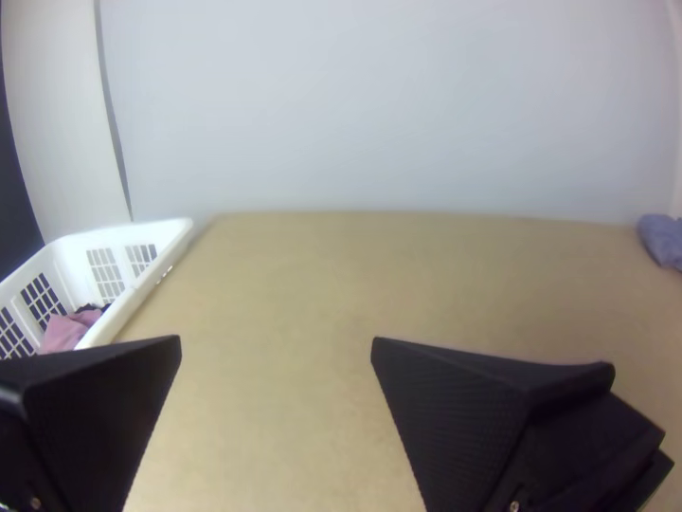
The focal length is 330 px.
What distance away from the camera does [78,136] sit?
2.333ft

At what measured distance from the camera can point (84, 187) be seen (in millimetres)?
798

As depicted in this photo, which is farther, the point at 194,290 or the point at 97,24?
the point at 97,24

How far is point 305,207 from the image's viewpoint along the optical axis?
78.5cm

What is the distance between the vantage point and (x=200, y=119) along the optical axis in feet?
2.26

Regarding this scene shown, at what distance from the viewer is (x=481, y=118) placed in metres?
0.66

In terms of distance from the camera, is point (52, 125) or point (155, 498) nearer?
point (155, 498)

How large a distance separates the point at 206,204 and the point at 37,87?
0.77 meters

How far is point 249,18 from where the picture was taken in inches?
22.49

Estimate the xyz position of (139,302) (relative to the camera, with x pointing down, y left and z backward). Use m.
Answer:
(0.057, 0.238, -0.334)

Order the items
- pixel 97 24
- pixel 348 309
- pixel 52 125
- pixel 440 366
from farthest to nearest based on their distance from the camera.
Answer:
pixel 52 125 → pixel 97 24 → pixel 348 309 → pixel 440 366

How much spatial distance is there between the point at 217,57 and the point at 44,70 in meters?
0.66

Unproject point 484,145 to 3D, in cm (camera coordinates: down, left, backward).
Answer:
(-25.2, -34.5, -68.4)

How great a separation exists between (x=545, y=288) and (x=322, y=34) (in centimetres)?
63.0

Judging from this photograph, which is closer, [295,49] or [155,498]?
[155,498]

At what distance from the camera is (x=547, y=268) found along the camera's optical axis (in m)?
0.41

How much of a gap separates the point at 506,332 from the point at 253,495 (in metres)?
0.28

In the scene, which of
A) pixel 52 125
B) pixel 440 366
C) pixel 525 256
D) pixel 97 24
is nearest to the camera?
pixel 440 366

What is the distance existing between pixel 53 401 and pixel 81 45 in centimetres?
106.7

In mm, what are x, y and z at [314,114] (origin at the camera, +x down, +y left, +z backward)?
(-314, 48, -678)

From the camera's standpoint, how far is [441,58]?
59.8 cm

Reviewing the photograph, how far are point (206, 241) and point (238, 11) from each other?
0.54 metres

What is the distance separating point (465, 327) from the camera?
0.31m
